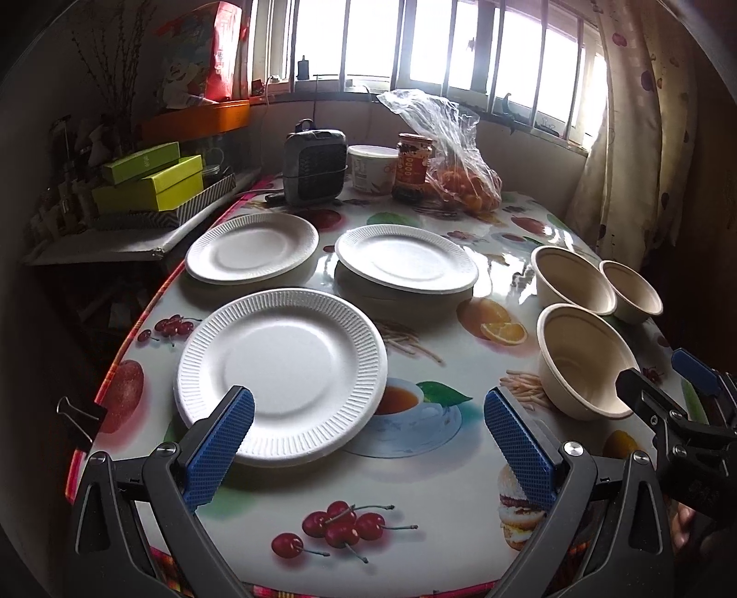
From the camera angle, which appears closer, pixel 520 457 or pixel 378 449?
pixel 520 457

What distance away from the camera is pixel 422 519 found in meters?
0.139

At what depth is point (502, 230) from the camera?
1.570ft

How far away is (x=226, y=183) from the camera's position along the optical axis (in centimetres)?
53.8

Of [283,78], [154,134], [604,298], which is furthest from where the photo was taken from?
[283,78]

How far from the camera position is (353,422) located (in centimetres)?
17.9

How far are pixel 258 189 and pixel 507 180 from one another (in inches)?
27.14

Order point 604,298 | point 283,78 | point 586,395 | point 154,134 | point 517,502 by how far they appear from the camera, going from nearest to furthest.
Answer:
point 517,502, point 586,395, point 604,298, point 154,134, point 283,78

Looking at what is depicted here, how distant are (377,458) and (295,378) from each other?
0.088 metres

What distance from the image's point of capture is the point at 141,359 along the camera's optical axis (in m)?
0.206

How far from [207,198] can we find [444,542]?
637 mm

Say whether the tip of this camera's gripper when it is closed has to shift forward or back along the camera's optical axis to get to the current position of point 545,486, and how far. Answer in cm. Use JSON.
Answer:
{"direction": "back", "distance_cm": 7.5}

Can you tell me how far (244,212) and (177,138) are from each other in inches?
13.76

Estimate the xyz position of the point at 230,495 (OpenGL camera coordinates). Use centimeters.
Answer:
(-8.8, -12.1, -13.9)

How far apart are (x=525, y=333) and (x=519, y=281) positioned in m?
0.106

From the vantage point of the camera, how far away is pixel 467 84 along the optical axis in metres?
0.628

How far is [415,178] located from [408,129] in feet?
0.997

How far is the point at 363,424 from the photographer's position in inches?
7.04

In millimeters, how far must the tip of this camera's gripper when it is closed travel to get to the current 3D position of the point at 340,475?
81

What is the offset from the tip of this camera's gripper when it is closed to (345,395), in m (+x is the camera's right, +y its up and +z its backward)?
(-0.015, -0.029, -0.071)

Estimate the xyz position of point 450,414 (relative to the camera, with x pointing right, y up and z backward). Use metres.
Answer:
(0.064, -0.081, -0.198)

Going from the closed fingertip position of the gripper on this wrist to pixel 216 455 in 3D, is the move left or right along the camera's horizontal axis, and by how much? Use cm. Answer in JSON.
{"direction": "left", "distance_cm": 4.8}

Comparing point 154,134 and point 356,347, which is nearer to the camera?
point 356,347

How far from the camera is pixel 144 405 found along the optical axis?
0.174 m

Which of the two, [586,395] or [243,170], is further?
[243,170]

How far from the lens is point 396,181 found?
50.4 cm

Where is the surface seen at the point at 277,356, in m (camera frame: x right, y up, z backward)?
(-0.075, -0.040, -0.228)
